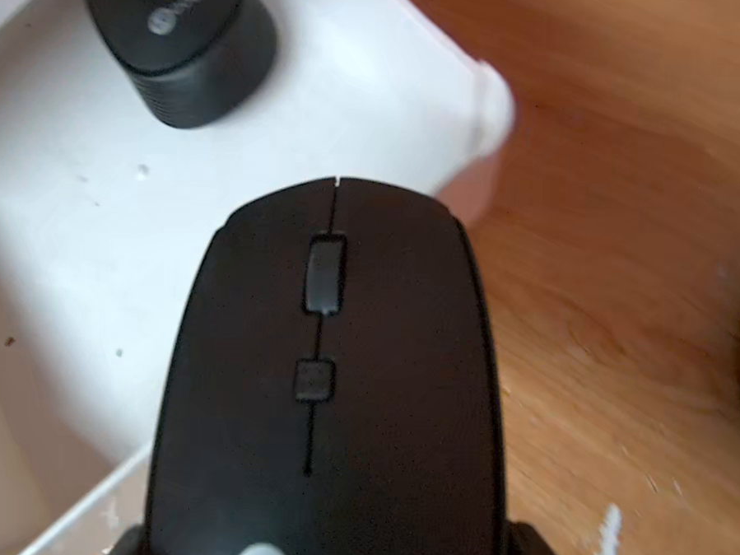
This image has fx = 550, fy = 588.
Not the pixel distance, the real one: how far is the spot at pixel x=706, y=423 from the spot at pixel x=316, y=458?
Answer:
211 millimetres.
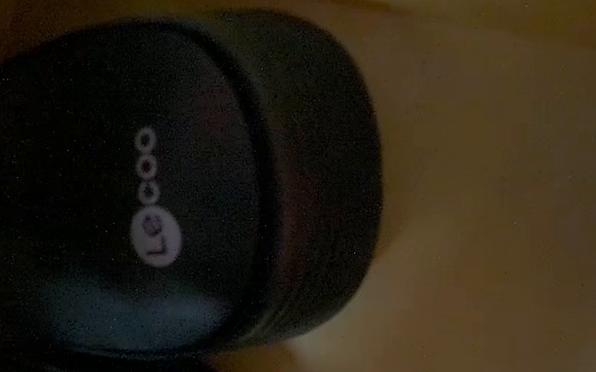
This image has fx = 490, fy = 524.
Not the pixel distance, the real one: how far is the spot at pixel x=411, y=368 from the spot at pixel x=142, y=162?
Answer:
63 millimetres.
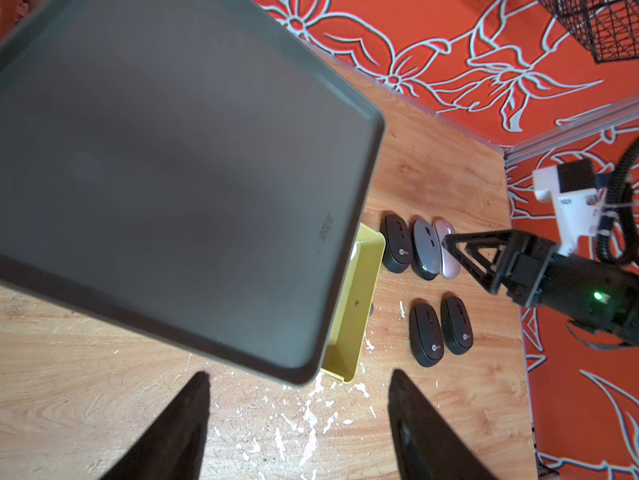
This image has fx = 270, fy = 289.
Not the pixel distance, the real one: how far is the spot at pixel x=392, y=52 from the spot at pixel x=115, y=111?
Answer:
541 millimetres.
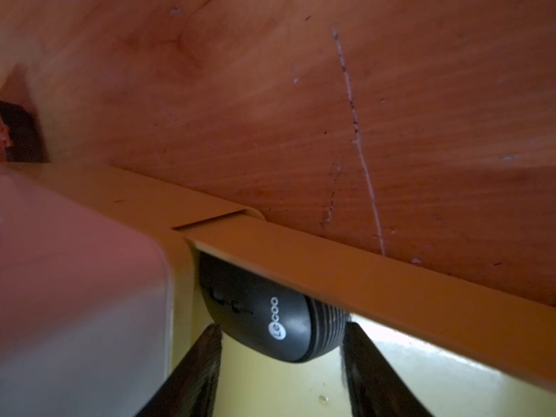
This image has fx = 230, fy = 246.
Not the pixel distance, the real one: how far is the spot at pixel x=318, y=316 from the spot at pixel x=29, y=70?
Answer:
433 millimetres.
